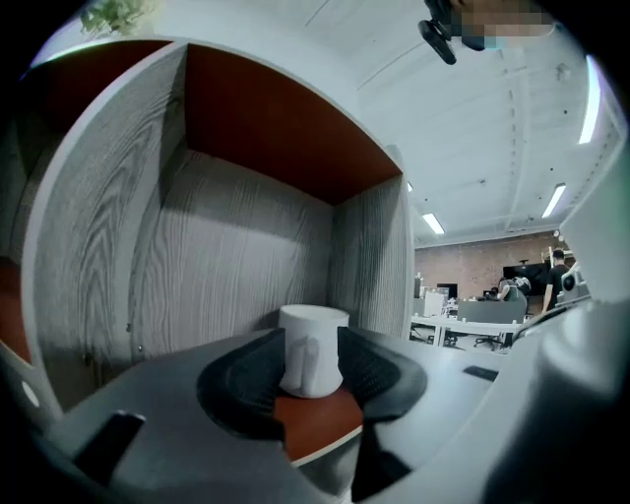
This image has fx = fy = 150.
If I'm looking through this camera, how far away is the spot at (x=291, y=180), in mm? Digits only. 205
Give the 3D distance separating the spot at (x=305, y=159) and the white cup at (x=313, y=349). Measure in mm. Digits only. 207
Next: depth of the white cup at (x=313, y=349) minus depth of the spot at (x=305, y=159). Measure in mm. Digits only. -40
